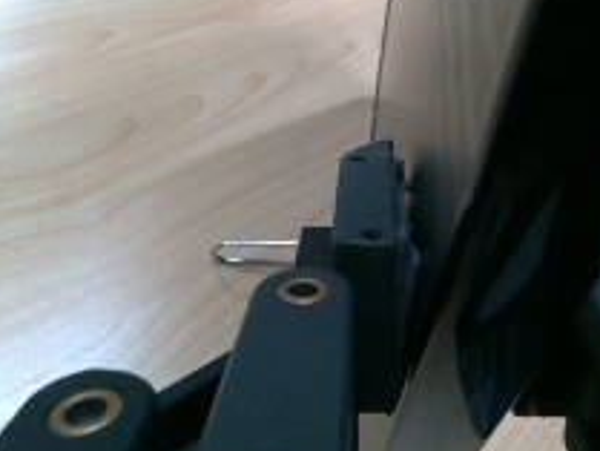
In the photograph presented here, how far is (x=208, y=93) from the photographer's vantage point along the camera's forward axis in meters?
0.36

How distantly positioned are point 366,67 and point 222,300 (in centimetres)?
21.0

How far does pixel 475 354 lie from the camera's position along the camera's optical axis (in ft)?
0.25

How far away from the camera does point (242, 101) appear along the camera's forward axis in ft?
1.22

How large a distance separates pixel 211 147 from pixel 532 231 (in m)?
0.29

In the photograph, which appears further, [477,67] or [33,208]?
[33,208]

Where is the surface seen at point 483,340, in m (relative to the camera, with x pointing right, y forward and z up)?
(0.022, 0.075, -0.014)

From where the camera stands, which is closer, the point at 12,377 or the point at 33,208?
the point at 12,377

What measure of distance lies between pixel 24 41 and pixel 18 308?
15.4 centimetres

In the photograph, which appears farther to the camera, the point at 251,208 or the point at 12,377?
the point at 251,208

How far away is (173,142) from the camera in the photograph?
1.112 ft

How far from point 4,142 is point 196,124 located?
94 millimetres

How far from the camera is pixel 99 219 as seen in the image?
30.0cm

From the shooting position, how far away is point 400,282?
0.09m

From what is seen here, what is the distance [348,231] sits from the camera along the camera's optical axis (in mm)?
86

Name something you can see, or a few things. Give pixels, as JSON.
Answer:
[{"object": "small wire clip", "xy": [251, 254]}]

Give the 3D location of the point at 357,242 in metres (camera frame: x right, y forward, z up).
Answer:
(0.008, 0.083, -0.002)

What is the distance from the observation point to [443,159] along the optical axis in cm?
8.1
